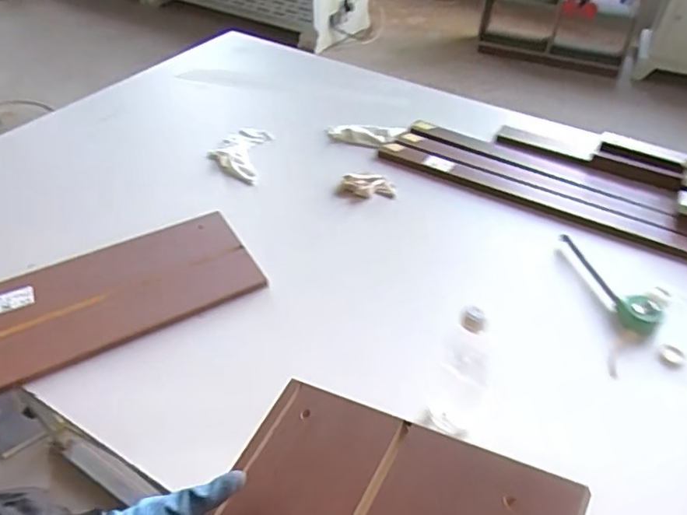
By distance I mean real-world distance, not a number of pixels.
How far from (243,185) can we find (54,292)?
1.428 feet

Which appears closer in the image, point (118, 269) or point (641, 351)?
point (641, 351)

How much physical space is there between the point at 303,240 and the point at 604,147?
0.759 metres

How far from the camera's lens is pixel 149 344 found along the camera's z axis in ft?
2.872

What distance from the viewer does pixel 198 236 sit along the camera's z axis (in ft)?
3.378

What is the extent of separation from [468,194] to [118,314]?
0.740m

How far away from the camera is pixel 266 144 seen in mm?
1292

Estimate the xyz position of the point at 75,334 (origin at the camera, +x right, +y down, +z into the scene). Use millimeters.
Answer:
(-418, 121, 842)

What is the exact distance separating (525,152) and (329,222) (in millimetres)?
504

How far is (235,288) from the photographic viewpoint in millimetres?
915

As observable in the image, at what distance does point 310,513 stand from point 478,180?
86.0cm

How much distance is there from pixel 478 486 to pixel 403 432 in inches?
3.50

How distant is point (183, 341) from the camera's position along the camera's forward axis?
0.887m

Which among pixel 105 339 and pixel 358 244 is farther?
pixel 358 244

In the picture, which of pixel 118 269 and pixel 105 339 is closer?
pixel 105 339

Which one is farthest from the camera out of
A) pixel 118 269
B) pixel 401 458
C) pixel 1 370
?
pixel 118 269

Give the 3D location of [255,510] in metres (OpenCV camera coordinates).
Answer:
(-0.085, 0.245, 0.511)

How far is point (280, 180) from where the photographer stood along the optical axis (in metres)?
1.167

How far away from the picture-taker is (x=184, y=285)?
91.6 cm

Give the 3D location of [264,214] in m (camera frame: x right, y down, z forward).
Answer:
(-0.175, -0.096, 1.171)

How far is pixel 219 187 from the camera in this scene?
3.890 ft

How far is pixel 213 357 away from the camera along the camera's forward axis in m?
0.900

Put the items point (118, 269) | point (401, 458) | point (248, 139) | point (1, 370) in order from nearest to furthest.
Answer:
point (401, 458) → point (1, 370) → point (118, 269) → point (248, 139)
